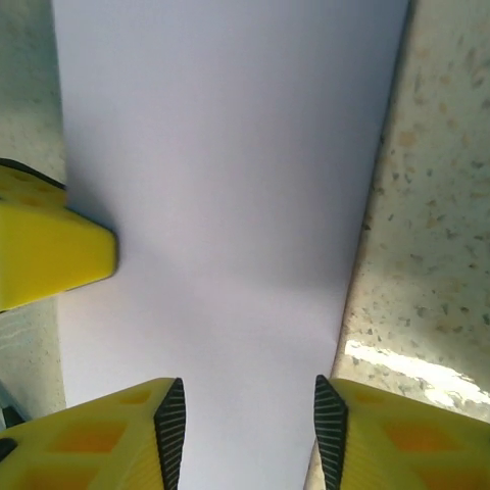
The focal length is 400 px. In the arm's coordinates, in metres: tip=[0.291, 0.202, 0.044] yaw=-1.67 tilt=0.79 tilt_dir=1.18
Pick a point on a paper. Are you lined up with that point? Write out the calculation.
Paper: pixel (224, 119)
Where the gripper would land if lowered straight down: (340, 340)
Error right in the image ~ -0.035 m
Error up in the image ~ 0.064 m
Image right, in the arm's axes = (cos(yaw), sin(yaw)) = (cos(-1.67), sin(-1.67)) = (-0.099, -0.995)
Image up, in the arm's axes = (-sin(yaw), cos(yaw)) = (0.995, -0.099)
Move = error right * image right + error up * image up = -0.035 * (-0.099, -0.995) + 0.064 * (0.995, -0.099) = (0.067, 0.028) m
Goal = tip + move = (0.291, 0.202) + (0.067, 0.028) = (0.358, 0.230) m
Distance to move = sqrt(0.067**2 + 0.028**2) = 0.073 m
Lined up (within 0.02 m)? 0.073 >= 0.02, so no
